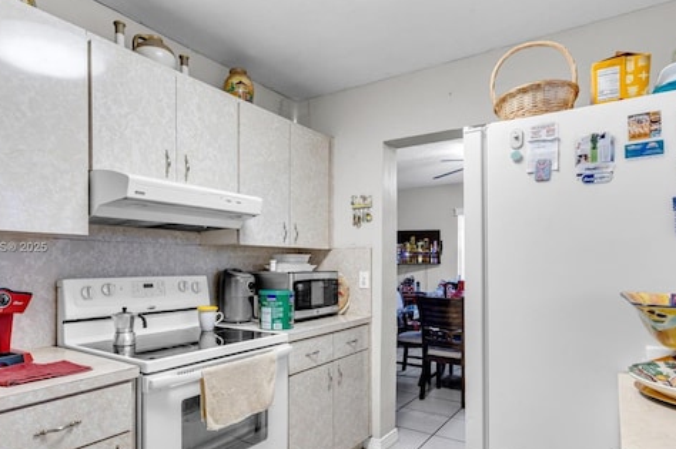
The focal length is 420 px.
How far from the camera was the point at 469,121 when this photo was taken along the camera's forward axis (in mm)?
2579

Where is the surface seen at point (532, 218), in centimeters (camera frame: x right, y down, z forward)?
(63, -1, 139)

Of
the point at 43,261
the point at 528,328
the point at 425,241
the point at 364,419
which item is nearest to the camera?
the point at 528,328

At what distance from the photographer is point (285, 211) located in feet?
8.56

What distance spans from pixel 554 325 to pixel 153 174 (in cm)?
168

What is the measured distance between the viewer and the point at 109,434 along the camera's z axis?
131 centimetres

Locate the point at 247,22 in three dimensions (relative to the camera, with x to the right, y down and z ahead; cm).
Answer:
(-47, -104, 221)

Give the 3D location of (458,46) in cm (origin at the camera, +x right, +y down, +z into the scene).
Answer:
(68, -101, 249)

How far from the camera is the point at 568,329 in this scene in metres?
1.30

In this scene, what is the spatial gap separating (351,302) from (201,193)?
1.45 meters

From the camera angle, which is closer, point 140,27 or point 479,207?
point 479,207

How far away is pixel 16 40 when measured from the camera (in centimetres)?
144

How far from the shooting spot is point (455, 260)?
6.71 meters

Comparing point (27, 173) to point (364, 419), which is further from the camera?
point (364, 419)

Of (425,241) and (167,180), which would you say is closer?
(167,180)

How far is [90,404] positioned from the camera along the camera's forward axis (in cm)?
127

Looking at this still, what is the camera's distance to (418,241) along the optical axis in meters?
6.97

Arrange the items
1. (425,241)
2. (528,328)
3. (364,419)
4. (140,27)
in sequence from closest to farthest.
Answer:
(528,328) < (140,27) < (364,419) < (425,241)

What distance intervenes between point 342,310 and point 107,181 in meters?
1.73

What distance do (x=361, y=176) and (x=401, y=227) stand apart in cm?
447

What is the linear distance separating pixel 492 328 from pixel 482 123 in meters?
1.48

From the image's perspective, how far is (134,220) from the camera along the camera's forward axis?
1767mm

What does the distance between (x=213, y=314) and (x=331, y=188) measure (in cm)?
139
